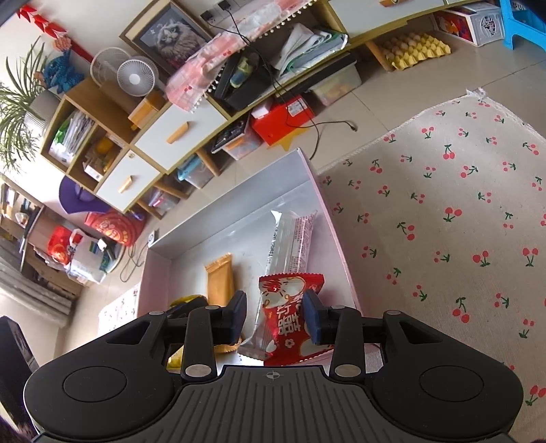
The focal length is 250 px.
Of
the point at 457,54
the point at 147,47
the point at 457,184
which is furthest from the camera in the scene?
the point at 147,47

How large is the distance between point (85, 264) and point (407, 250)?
6.142ft

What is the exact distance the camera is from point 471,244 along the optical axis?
14.6cm

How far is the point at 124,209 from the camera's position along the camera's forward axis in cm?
114.4

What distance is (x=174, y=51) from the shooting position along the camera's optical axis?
80.7 cm

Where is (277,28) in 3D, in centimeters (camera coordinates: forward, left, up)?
(63.4, -1.1, 68.0)

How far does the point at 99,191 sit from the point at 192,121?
2.019ft

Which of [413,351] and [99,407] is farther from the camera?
[413,351]

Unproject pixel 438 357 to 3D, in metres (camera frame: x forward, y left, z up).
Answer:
(0.054, -0.046, -0.034)

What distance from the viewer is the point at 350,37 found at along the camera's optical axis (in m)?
0.64

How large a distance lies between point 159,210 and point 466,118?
134.4 cm

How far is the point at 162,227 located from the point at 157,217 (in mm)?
88

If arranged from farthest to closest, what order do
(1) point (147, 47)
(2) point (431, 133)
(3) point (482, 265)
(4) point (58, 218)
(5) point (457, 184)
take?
(4) point (58, 218) > (1) point (147, 47) > (2) point (431, 133) > (5) point (457, 184) > (3) point (482, 265)

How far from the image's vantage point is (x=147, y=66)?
0.73 m

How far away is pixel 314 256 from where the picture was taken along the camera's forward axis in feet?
0.74

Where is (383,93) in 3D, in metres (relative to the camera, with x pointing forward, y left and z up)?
(0.746, -0.386, 0.506)

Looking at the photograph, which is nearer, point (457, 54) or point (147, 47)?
point (457, 54)

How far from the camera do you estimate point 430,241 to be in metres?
0.17

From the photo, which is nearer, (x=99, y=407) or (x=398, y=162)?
(x=99, y=407)

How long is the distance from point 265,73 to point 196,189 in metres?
0.64

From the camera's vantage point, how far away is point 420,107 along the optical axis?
0.63 meters

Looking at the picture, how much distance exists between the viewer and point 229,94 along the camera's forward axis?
0.79 metres

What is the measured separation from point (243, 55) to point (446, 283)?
868 mm
